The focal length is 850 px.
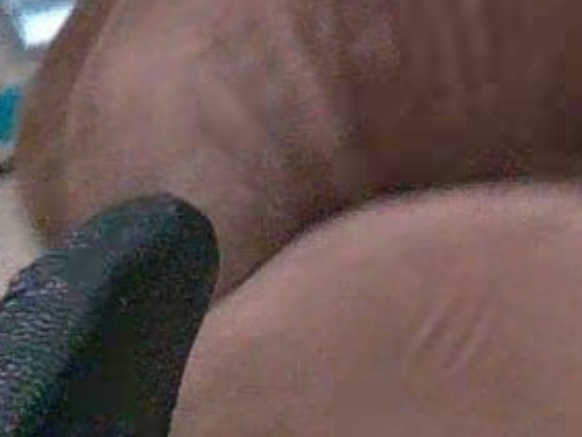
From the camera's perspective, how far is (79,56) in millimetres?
825

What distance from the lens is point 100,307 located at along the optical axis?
7.4 centimetres

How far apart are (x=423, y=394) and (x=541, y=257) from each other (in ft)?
0.62

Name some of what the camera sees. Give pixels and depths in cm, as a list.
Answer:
- sofa seat (483, 369): 67.6 cm

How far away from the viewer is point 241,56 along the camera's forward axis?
0.86 m

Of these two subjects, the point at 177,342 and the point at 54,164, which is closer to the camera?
the point at 177,342

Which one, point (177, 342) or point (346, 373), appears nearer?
point (177, 342)

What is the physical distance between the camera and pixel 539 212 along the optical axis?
2.736 feet

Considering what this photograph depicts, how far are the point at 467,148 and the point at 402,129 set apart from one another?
0.232 ft

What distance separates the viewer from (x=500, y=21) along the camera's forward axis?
2.660 ft

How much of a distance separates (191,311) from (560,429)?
0.58 meters

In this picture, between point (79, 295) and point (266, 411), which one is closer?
point (79, 295)

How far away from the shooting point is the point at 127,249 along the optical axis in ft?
0.27

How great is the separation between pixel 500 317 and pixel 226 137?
33.0cm

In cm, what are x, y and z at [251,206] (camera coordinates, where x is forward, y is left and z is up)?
(89.2, 3.9, 1.3)

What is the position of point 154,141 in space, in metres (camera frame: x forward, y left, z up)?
(0.827, 0.128, 0.073)

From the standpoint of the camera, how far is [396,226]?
0.89m

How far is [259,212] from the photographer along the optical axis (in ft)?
2.96
